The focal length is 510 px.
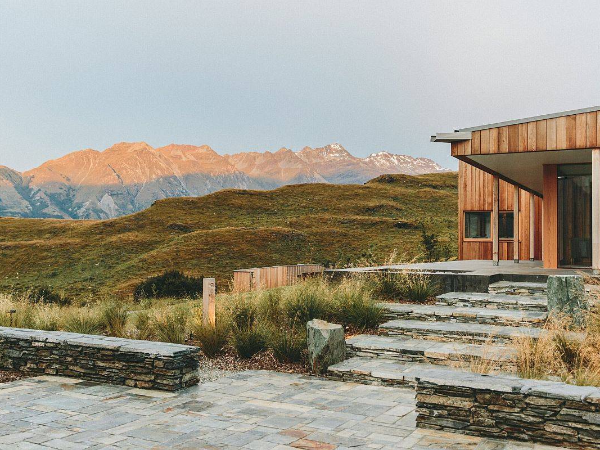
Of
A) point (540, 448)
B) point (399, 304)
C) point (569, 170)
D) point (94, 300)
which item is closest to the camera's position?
point (540, 448)

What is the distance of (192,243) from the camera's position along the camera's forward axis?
41976 mm

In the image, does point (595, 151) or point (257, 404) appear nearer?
point (257, 404)

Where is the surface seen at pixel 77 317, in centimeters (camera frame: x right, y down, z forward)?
(-377, 157, 866)

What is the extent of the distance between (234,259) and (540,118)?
30294mm

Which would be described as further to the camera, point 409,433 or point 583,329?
point 583,329

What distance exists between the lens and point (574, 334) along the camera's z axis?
5938 mm

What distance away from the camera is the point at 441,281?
10.1 metres

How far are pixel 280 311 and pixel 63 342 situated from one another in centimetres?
324

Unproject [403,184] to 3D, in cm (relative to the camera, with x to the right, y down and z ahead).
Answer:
(1346, -530, 6654)

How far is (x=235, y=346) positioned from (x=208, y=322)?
682 millimetres

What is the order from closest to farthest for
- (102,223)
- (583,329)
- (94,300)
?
(583,329) → (94,300) → (102,223)

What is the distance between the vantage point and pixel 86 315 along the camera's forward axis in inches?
344

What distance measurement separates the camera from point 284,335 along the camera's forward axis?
23.2 ft

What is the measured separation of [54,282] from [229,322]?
32.2 m

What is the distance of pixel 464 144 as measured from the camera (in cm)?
1090

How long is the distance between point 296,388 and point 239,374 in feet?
3.38

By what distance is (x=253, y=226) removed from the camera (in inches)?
1884

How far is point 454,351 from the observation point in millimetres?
6138

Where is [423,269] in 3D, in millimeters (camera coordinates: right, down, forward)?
(2783, 994, 11508)

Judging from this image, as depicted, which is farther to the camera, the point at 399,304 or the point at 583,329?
the point at 399,304

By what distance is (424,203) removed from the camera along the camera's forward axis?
56.5m

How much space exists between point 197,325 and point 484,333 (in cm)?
417
